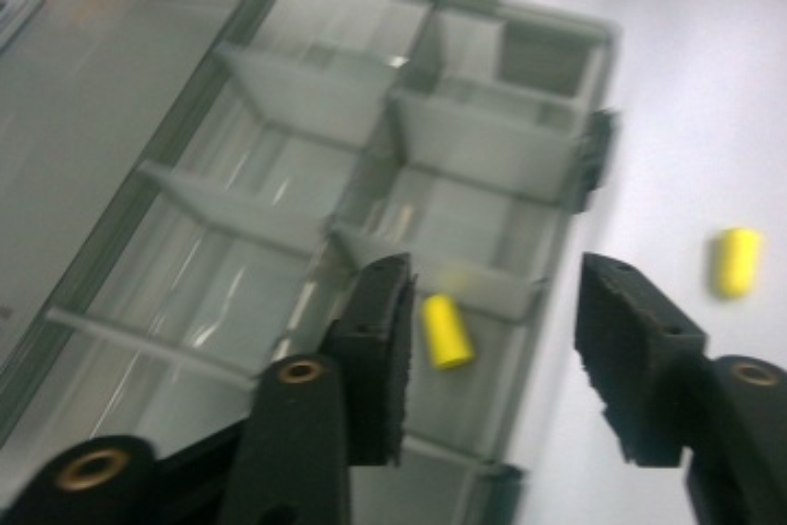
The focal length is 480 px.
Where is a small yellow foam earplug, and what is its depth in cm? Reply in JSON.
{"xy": [449, 344], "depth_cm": 14.9}
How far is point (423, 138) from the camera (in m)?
0.165
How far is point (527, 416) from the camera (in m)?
0.154
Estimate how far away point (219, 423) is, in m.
0.153
